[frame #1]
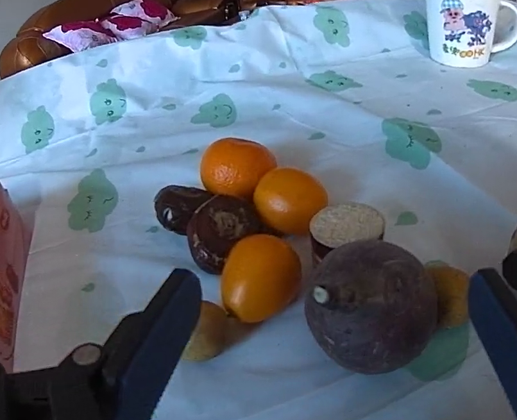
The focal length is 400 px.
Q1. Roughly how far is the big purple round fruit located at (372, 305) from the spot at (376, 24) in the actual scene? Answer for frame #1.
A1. 43.2 cm

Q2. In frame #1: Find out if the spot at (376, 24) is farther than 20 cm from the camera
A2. yes

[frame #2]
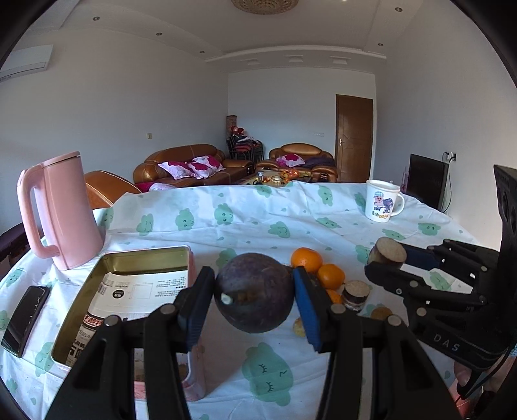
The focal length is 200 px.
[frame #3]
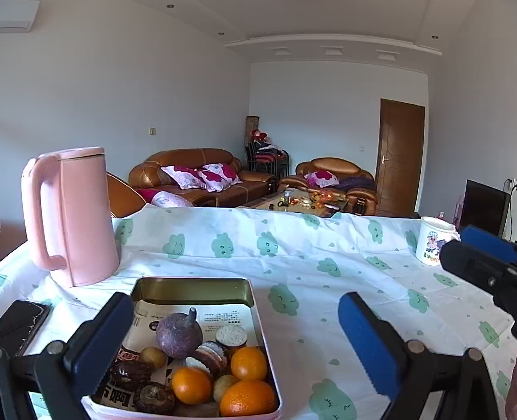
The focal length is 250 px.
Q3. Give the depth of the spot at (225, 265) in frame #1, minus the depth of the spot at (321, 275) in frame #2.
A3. -7.1 cm

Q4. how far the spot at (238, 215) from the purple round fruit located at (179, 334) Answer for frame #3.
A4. 35.1 cm

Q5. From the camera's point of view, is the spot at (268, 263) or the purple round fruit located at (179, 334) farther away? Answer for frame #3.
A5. the spot at (268, 263)

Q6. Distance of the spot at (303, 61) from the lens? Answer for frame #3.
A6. 420.6 cm

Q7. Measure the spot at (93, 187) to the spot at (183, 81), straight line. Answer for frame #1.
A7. 18.6 cm

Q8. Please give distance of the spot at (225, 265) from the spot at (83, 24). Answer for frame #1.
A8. 265.2 cm

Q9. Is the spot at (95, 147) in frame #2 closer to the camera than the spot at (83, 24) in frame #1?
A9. yes

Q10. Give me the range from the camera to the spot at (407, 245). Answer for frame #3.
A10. 55.8 cm

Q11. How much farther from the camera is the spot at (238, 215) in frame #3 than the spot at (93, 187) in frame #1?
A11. 25.0 cm

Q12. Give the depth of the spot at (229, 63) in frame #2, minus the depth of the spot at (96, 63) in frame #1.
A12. 293.6 cm

